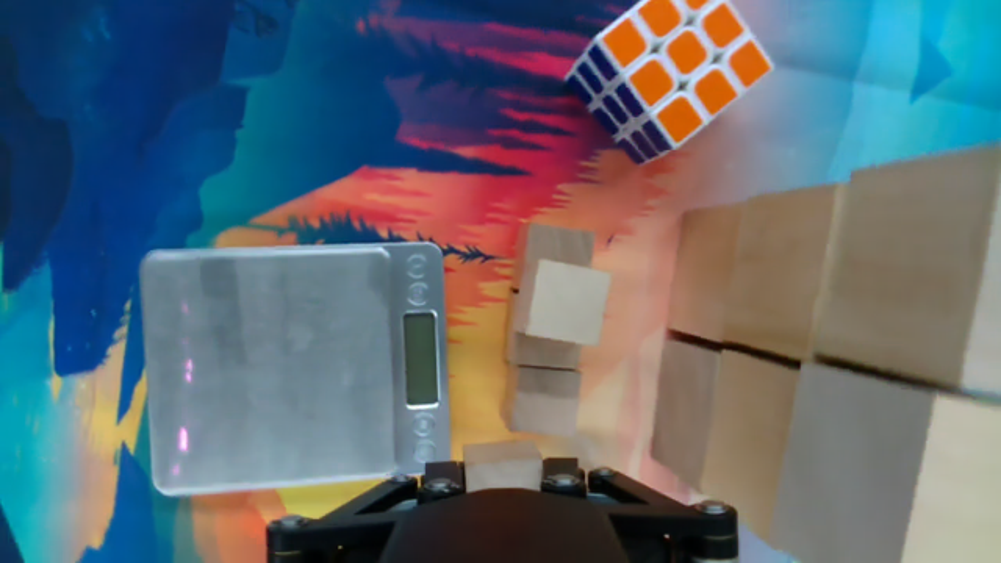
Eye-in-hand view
Question: To hold on to the bigger cube at pixel 668,64 with a single half-width crop, which side should I cut away, left or right?
Answer: Left.

Question: Sweeping a ruler's edge bottom-to-top across the picture, which object does it meet first, the small pale wooden block at pixel 565,290 or the bigger cube at pixel 668,64?
Answer: The small pale wooden block.

